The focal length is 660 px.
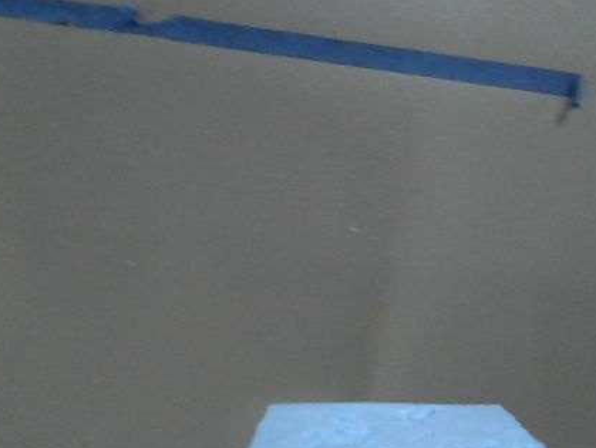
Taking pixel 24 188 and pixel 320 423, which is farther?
pixel 24 188

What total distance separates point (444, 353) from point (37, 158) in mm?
179

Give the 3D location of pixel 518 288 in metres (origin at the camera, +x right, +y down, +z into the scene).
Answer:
(0.090, 0.026, 0.266)

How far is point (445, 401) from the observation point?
26.4 centimetres

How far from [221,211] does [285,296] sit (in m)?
0.043

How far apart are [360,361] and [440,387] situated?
0.034 metres

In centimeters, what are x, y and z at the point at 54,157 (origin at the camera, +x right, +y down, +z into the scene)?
(-9.5, -2.6, 26.2)

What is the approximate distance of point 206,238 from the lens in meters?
0.263

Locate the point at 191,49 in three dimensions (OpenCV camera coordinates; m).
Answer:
(-0.042, -0.070, 0.263)

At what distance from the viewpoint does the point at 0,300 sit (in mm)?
261

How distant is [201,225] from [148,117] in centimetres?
4.7

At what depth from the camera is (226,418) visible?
0.262 m

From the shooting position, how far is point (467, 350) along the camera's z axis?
0.869 ft

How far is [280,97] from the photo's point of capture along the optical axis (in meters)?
0.264

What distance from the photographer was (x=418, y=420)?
0.152 metres

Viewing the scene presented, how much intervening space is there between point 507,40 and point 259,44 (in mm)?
101

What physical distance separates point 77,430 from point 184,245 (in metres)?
0.083

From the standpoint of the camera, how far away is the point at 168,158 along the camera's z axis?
26.3 centimetres

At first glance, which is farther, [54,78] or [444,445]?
[54,78]

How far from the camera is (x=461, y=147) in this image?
265mm

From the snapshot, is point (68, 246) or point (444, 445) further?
point (68, 246)
